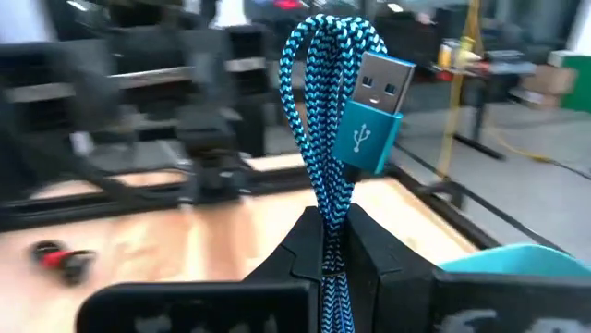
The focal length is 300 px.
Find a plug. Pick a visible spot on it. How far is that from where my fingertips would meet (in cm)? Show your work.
Where the fingertips would meet: at (329, 218), depth ≈ 10.9 cm
Plug: at (372, 117), depth ≈ 8.2 cm
Forward = object depth − fingertip depth = 8.2 − 10.9 = -2.7 cm
Right of the fingertips ≈ 0.9 cm
Down from the fingertips ≈ -3.2 cm
Total distance = √(forward² + right² + down²) = √((-2.7)² + 0.9² + (-3.2)²) = 4.3 cm
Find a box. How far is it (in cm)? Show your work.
Pixel: (550, 81)
Edge pixels: (546, 93), (550, 66)
Span in pixels = √((550 − 546)² + (93 − 66)²) = 27 px
True span ≈ 33.2 cm
Depth = focal length × true span / span in pixels = 300 × 33.2 / 27 = 368.9 cm
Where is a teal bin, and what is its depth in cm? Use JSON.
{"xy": [518, 259], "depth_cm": 30.6}
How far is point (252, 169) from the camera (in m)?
0.631
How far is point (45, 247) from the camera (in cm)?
42.0
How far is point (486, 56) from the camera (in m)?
2.454
